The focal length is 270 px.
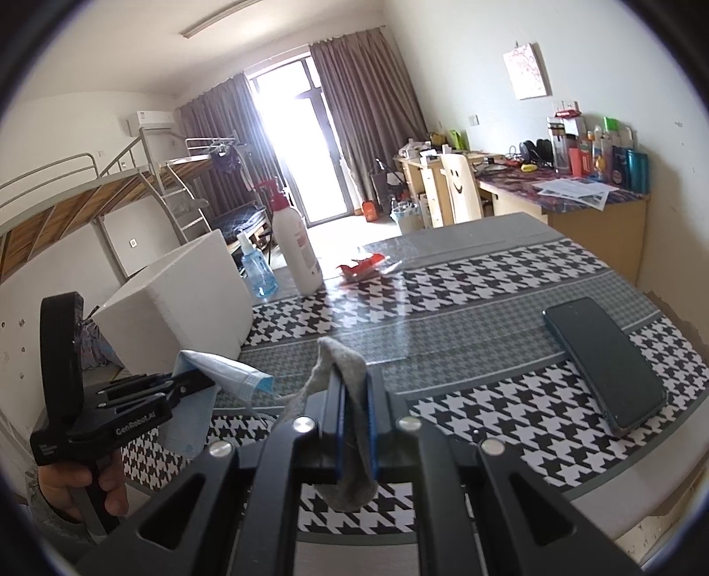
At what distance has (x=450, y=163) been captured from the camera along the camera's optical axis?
1.045 metres

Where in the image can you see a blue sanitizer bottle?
[257,270]

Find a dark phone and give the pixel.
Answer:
[607, 363]

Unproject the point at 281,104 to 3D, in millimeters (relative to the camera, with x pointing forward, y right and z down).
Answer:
(3058, -1070, -2850)

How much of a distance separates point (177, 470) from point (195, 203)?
87.10 inches

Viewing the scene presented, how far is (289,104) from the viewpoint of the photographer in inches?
120.61

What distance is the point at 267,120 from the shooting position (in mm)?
3154

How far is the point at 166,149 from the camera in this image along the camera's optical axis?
270.6cm

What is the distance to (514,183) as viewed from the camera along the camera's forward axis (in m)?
0.744

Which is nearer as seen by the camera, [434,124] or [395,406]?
[395,406]

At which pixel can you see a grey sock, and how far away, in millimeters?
(341, 363), 110 millimeters

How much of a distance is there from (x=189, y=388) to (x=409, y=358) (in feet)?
0.677

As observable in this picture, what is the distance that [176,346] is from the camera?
0.829 feet

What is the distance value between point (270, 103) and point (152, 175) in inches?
97.57

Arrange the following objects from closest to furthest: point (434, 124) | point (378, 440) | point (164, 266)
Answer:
point (378, 440) → point (164, 266) → point (434, 124)

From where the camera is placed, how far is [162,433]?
16.0cm

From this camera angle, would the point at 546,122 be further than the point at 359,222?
No

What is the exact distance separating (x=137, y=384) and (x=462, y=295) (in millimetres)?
373

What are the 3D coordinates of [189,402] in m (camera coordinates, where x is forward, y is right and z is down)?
(0.174, -0.130, 0.079)

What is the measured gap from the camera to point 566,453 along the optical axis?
129 millimetres
